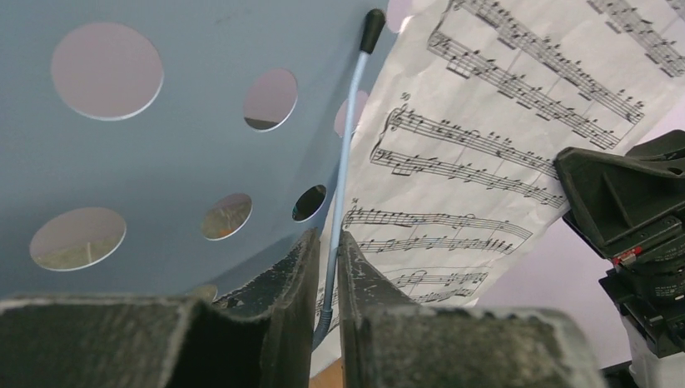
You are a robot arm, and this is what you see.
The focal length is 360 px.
Input: The surface at (x=597, y=222) is further than the surface at (x=618, y=47) by how much?
Output: 6.8 cm.
Input: The surface at (x=637, y=157) is further than the surface at (x=352, y=62) by how much?
Output: 12.0 cm.
Input: The surface at (x=609, y=343) is further than the surface at (x=450, y=255) by how much?
Output: 44.1 cm.
Input: is the surface at (x=546, y=305) closer than 100 cm to the camera
Output: Yes.
